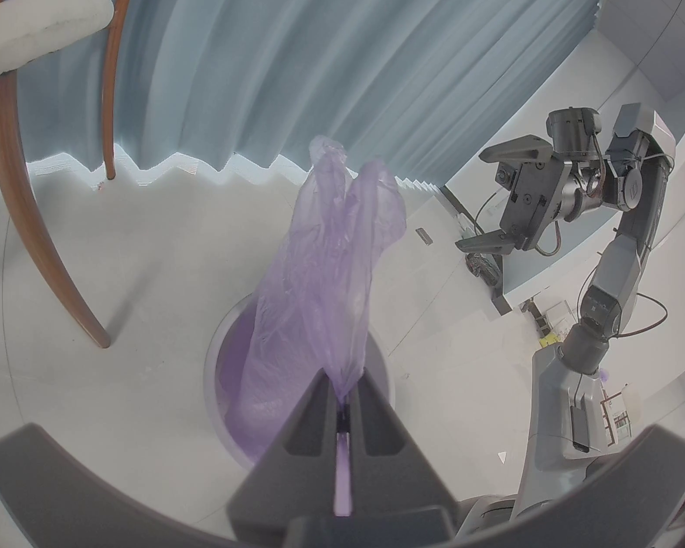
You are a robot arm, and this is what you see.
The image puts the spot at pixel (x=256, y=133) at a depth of 23.9 inches.
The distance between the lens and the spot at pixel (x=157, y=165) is 19.1 inches.
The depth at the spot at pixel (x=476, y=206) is 89.6 inches.
